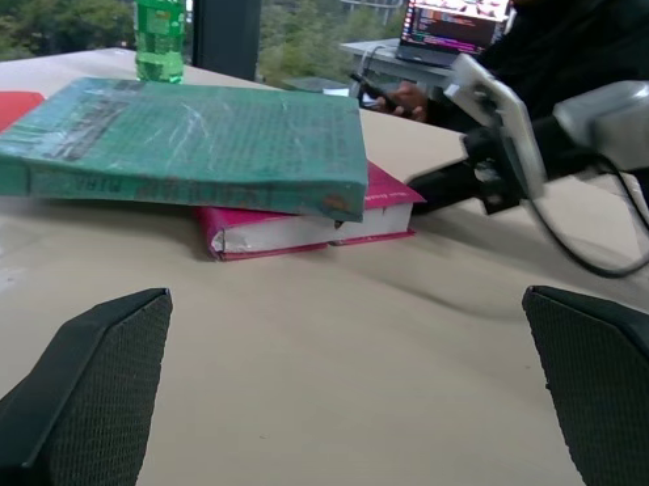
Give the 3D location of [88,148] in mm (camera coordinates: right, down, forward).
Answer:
(-152, -61, 330)

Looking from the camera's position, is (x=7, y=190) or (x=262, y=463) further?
(x=7, y=190)

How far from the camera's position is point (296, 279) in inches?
12.08

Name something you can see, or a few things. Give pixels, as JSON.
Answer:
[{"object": "open laptop", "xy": [456, 11]}]

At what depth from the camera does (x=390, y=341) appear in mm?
268

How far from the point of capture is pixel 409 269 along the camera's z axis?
0.339 m

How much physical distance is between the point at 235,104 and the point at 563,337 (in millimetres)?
373

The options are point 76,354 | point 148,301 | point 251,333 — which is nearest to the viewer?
point 76,354

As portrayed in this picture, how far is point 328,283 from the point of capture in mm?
309

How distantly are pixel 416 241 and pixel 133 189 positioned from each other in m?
0.195

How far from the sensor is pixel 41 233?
0.990 feet

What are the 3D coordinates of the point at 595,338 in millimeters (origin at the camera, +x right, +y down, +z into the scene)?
(42, 15, 80)

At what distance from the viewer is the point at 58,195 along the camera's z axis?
1.047ft

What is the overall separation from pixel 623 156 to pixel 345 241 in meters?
0.190

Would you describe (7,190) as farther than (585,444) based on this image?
Yes

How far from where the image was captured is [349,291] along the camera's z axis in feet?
1.002

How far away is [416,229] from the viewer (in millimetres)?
393

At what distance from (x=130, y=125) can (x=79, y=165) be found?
7.1 cm
